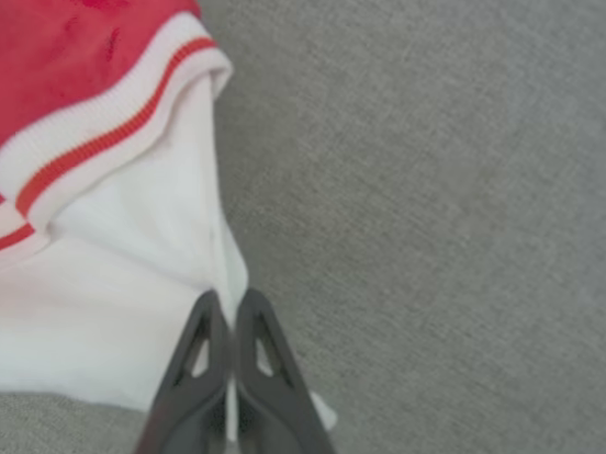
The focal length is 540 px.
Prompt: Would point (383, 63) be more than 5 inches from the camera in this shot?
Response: Yes.

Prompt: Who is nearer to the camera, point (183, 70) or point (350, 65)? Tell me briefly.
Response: point (183, 70)

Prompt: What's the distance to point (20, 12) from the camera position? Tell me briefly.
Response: Looks like 6.1 inches.

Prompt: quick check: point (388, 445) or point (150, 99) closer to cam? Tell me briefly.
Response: Going with point (150, 99).

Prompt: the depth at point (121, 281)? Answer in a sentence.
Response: It's 5.7 inches away.

